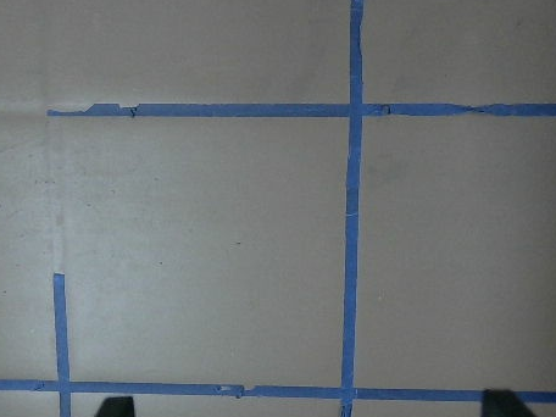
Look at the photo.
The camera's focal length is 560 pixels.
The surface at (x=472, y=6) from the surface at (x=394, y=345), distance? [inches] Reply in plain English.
The distance is about 11.1 in.
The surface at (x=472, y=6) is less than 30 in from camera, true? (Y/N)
Y
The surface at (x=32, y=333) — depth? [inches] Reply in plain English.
Somewhere near 19.2 in.
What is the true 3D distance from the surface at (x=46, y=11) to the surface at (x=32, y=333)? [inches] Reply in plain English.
~10.7 in
